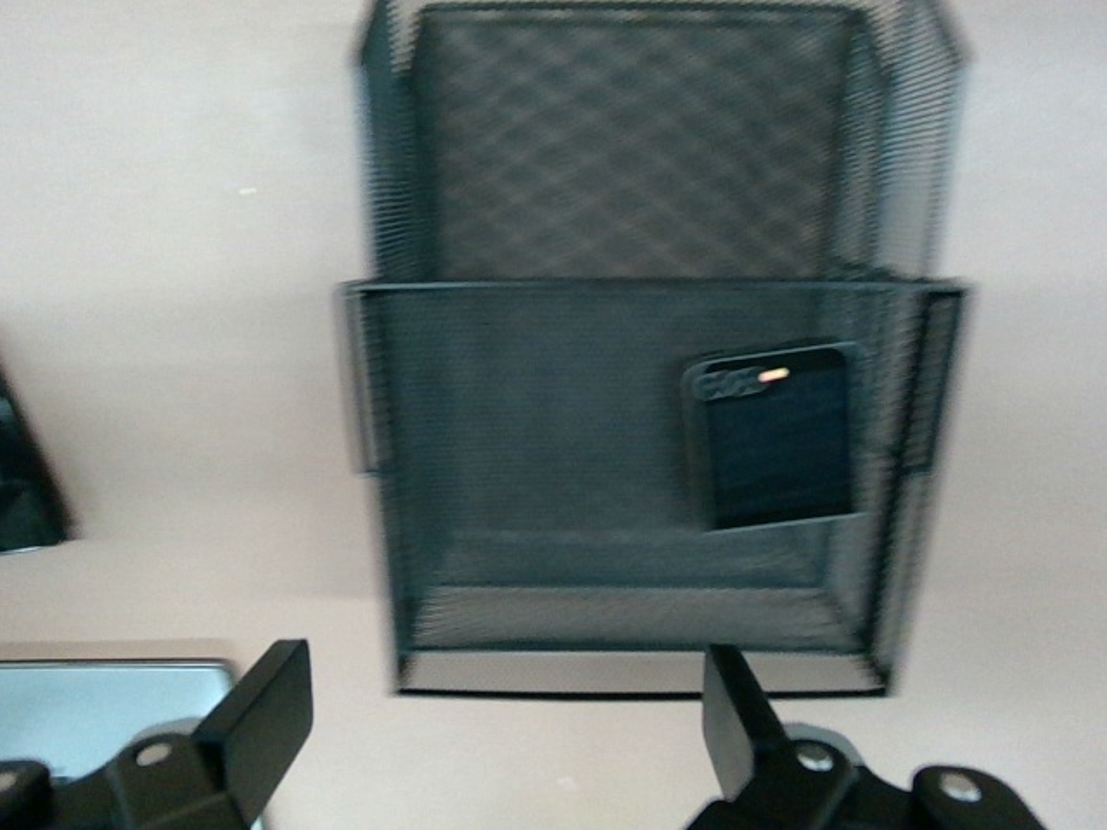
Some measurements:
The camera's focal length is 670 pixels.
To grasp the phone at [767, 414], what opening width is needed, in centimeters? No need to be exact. 7 cm
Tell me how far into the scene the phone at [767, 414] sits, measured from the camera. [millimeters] 291 mm
